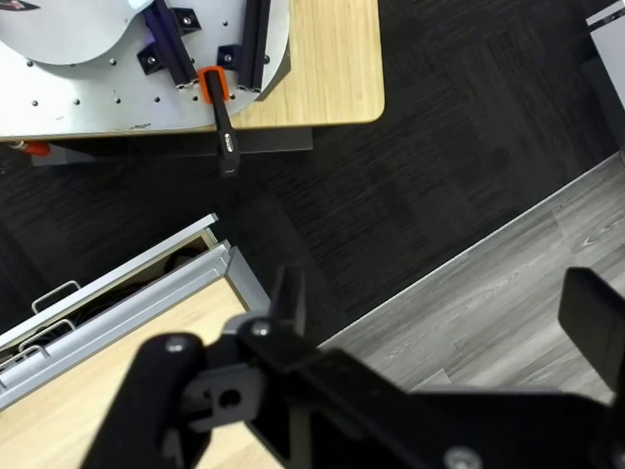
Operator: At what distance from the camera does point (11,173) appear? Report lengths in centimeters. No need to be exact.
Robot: 125 centimeters
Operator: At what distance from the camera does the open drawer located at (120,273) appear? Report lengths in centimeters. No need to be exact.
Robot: 108 centimeters
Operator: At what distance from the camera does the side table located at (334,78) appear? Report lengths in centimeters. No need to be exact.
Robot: 56 centimeters
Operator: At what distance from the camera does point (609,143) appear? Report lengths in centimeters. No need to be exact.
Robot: 149 centimeters
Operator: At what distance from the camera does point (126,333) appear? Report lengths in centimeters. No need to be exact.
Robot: 46 centimeters
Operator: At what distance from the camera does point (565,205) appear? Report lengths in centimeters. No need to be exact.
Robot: 147 centimeters
